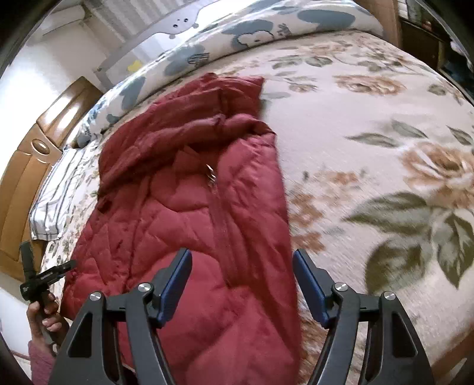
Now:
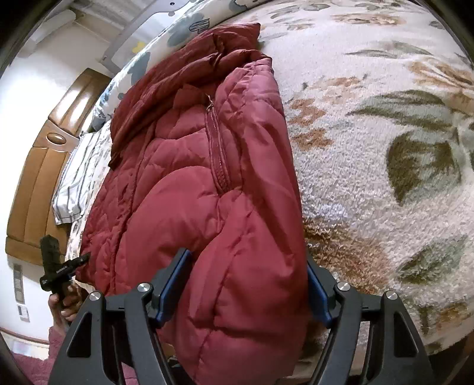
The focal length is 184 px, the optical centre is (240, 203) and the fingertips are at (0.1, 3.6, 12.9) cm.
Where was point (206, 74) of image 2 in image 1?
[208, 139]
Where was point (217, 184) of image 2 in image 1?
[226, 279]
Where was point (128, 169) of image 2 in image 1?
[121, 222]
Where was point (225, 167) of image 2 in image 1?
[234, 265]
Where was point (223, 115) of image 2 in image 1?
[230, 205]
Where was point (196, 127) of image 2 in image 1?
[199, 205]
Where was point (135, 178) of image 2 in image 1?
[132, 240]
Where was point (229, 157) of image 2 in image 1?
[238, 257]
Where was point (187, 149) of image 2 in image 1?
[192, 231]
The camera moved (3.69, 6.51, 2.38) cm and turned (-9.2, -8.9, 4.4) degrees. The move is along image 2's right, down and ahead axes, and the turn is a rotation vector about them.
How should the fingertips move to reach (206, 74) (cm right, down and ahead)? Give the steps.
In image 1: (208, 139)
Lens distortion: too large to triangulate
Estimated depth ≈ 23.5 cm
Right of the camera ≈ -5.5 cm
Down from the camera ≈ -20.6 cm
Offset = (right, down, depth) - fingertips = (-5.5, -20.6, 23.5) - (0.1, 3.6, 12.9) = (-5.6, -24.2, 10.6) cm
Would the fingertips close on that exact spot? no
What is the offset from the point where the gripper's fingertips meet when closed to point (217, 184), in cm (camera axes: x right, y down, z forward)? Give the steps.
In image 1: (226, 279)
Lens distortion: too large to triangulate
Estimated depth ≈ 14.2 cm
Right of the camera = (x - centre x) * depth / focal length = (217 - 240) * 14.2 / 184 = -1.8 cm
Down from the camera = (y - centre y) * depth / focal length = (184 - 203) * 14.2 / 184 = -1.5 cm
Offset = (right, down, depth) - fingertips = (-1.8, -1.5, 14.2) - (0.1, 3.6, 12.9) = (-1.9, -5.1, 1.3) cm
Would the fingertips close on that exact spot? no
